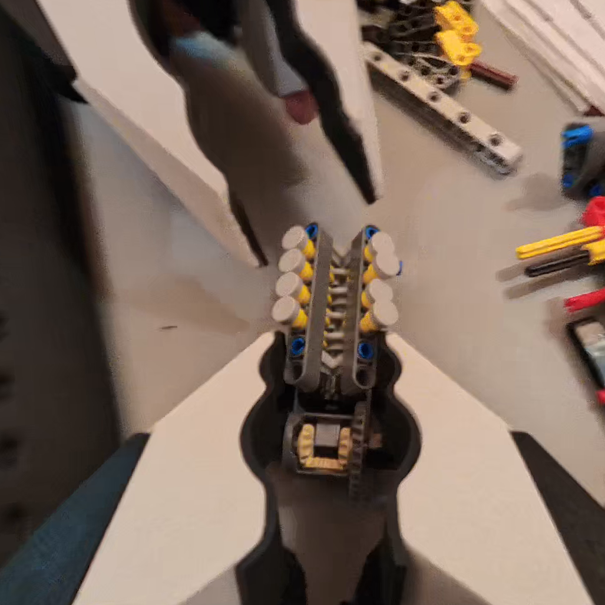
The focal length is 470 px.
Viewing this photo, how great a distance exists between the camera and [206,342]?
6.95 inches

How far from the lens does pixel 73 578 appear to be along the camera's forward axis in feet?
0.208

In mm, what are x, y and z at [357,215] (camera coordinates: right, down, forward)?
(22, -31, 195)

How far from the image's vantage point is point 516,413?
14.9 centimetres

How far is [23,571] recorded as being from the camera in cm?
6.5

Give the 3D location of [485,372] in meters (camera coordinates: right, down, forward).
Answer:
(0.064, 0.026, 0.157)

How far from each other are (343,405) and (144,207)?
0.414ft

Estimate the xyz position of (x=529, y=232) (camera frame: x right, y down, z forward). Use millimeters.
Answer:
(87, -23, 181)

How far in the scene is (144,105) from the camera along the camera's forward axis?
138mm

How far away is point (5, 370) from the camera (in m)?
0.158

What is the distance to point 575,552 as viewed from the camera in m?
0.062

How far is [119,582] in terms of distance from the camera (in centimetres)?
6.2

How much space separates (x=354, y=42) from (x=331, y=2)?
0.035 feet

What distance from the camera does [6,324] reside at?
16.6 cm
